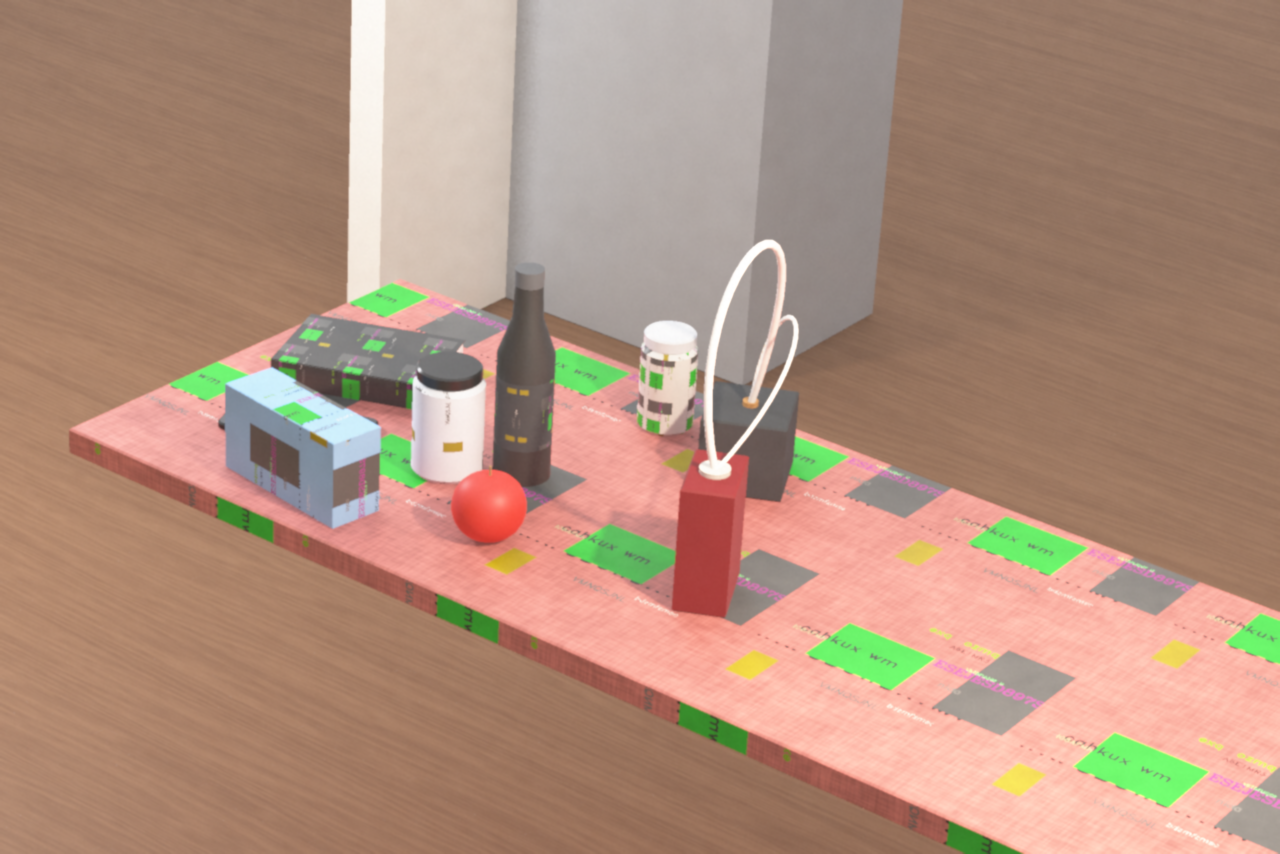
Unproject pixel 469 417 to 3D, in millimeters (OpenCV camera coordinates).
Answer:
(-172, -10, 3204)

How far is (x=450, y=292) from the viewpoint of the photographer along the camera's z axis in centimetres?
499.8

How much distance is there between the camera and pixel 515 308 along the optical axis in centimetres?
317.4

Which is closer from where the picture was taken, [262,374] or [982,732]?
[982,732]

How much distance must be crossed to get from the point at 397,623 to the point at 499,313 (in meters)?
0.99

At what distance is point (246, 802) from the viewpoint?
3801mm

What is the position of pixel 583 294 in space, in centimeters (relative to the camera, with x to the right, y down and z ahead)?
(-8.9, -20.9, 501.9)

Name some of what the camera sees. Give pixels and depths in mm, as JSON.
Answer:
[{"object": "book", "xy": [358, 359], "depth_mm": 3414}, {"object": "box", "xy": [302, 447], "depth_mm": 3136}]

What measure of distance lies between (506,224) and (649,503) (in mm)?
1894

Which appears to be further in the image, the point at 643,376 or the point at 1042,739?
the point at 643,376

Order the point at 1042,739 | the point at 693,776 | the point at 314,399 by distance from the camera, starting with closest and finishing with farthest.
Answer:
the point at 1042,739 → the point at 314,399 → the point at 693,776

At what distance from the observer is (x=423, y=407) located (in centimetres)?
320.1

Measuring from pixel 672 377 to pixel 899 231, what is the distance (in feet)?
7.22

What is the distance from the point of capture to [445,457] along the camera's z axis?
3.22 m

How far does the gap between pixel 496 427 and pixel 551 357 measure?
0.320 ft

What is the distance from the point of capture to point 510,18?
4.90 meters

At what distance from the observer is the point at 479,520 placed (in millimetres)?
3095

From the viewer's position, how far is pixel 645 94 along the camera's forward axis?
4.80 m
